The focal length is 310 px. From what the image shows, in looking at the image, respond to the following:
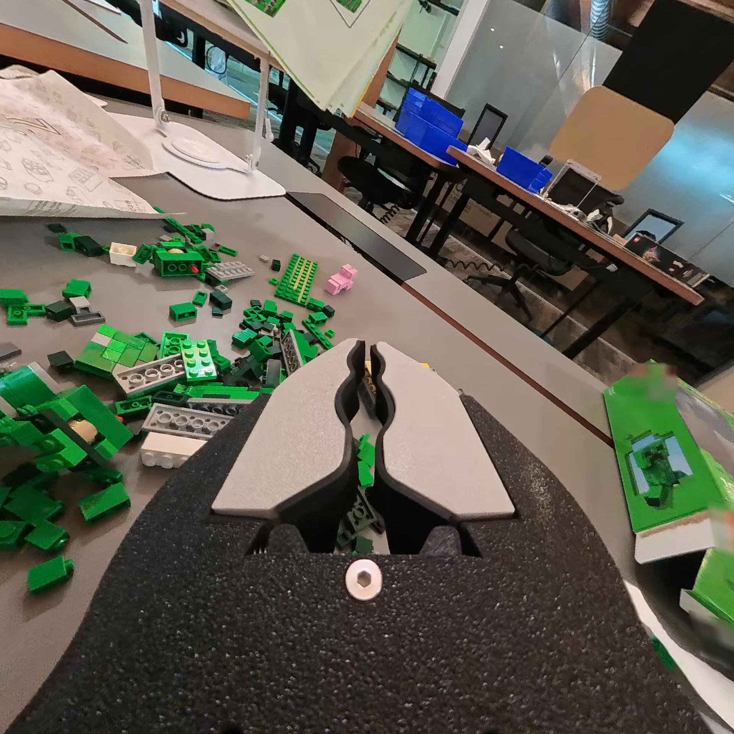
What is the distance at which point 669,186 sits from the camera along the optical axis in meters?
2.627

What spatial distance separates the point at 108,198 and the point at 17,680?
0.301 metres

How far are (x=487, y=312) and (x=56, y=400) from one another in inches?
20.30

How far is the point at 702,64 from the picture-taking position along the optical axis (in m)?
0.932

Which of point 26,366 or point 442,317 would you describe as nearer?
point 26,366

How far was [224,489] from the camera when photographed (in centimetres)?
6.7

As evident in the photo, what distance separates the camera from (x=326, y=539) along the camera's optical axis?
0.169 metres

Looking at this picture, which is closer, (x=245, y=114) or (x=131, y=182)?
(x=131, y=182)

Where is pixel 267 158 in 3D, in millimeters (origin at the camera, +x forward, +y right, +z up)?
(595, -192, 403)

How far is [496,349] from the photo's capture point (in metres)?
0.432

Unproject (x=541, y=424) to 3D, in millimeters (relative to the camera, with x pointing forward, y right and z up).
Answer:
(344, 195, -65)

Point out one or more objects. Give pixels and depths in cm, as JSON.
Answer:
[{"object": "green box", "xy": [659, 457], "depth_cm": 30.6}, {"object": "green plate", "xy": [297, 280], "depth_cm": 33.8}]

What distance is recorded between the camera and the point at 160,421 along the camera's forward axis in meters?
0.163

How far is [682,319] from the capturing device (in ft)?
9.778

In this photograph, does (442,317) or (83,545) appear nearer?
(83,545)

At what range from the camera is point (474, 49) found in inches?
115.46

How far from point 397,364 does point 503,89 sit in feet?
13.440

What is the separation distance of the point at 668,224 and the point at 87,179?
107.38 inches
